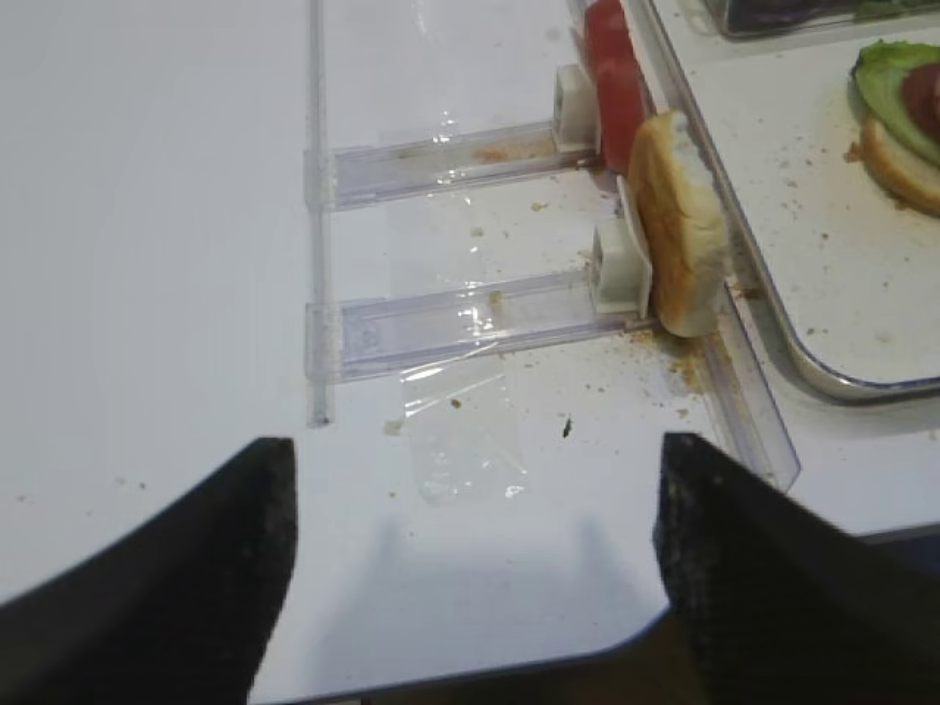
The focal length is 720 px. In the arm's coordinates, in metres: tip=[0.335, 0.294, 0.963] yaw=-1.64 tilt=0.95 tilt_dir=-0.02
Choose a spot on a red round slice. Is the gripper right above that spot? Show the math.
Red round slice: at (611, 59)
Spot straight below the gripper: (503, 644)
Offset right in the picture ≈ 0.059 m
Offset up in the picture ≈ 0.233 m
Picture right, in the arm's axes = (cos(yaw), sin(yaw)) = (cos(-1.64), sin(-1.64)) = (-0.069, -0.998)
Picture up, in the arm's axes = (-sin(yaw), cos(yaw)) = (0.998, -0.069)
Move = offset right · picture right + offset up · picture up = 0.059 · (-0.069, -0.998) + 0.233 · (0.998, -0.069) = (0.228, -0.075) m
Target = tip + move = (0.335, 0.294) + (0.228, -0.075) = (0.563, 0.219) m
Length of the move = √(0.228² + (-0.075)²) = 0.240 m
Lined up (within 0.02 m)? 0.240 ≥ 0.02, so no
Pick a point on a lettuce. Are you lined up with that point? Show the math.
Lettuce: at (883, 66)
Spot straight below the gripper: (503, 644)
Offset right in the picture ≈ 0.198 m
Offset up in the picture ≈ 0.255 m
Picture right, in the arm's axes = (cos(yaw), sin(yaw)) = (cos(-1.64), sin(-1.64)) = (-0.069, -0.998)
Picture up, in the arm's axes = (-sin(yaw), cos(yaw)) = (0.998, -0.069)
Move = offset right · picture right + offset up · picture up = 0.198 · (-0.069, -0.998) + 0.255 · (0.998, -0.069) = (0.241, -0.215) m
Target = tip + move = (0.335, 0.294) + (0.241, -0.215) = (0.576, 0.079) m
Length of the move = √(0.241² + (-0.215)²) = 0.323 m
Lined up (within 0.02 m)? 0.323 ≥ 0.02, so no
